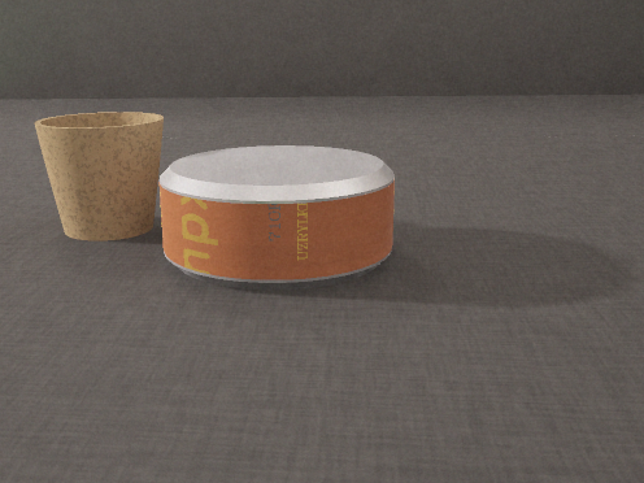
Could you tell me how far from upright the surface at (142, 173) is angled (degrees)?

9 deg

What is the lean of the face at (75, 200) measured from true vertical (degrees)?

9 deg

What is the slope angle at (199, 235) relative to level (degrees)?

90 deg

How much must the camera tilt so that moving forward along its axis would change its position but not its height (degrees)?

17 deg

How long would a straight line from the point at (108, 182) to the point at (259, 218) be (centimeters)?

9 centimeters

